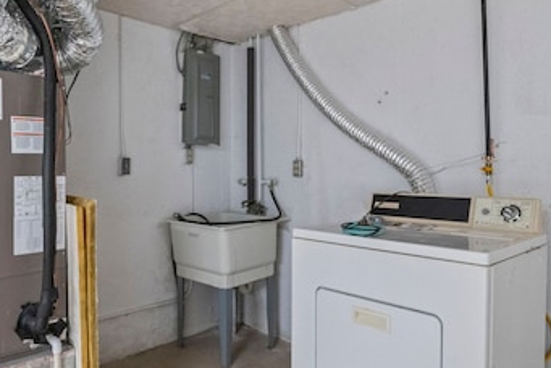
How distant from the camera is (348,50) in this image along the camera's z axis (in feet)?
9.25

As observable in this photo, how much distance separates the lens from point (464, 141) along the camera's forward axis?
2.40 meters

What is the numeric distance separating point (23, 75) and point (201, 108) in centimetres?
147

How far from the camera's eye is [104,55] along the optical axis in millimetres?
2707

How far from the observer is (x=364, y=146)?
8.75 ft

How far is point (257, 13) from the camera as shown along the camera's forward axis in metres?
2.79

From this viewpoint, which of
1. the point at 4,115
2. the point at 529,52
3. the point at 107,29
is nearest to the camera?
the point at 4,115

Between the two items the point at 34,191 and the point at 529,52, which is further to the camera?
the point at 529,52

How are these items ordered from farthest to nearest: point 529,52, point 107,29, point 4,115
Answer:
point 107,29 → point 529,52 → point 4,115

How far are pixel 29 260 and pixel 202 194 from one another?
1.68 m

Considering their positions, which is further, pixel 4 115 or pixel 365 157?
pixel 365 157

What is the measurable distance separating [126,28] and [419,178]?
2030mm

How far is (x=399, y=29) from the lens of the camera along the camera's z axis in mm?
2601

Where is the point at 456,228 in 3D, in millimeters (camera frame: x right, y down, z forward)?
(764, 191, 2006)

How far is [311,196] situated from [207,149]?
883 mm

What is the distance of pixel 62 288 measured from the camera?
6.05ft

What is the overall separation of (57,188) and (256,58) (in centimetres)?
195

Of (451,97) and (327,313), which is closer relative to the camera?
(327,313)

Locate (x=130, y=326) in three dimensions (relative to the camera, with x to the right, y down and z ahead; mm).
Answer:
(-980, 951, 2870)

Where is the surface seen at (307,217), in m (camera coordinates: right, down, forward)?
(0.20, 0.23, 3.08)

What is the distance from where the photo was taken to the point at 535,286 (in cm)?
178

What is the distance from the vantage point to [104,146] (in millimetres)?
2740

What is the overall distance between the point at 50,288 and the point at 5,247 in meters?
0.25
